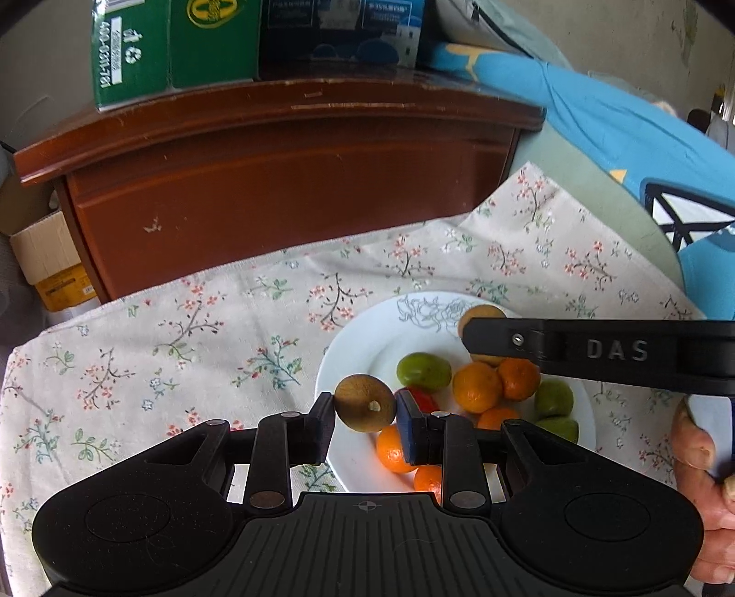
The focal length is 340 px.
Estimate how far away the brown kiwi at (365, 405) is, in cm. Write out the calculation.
True size: about 2.6 cm
Edges: (365, 374), (365, 432)
Size in pixels = 432 - 374 = 58 px
Distance from the camera = focal length * true size / size in pixels = 340 * 2.6 / 58 = 15.2 cm
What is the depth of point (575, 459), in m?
0.071
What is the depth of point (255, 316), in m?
0.257
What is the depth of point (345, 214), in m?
0.305
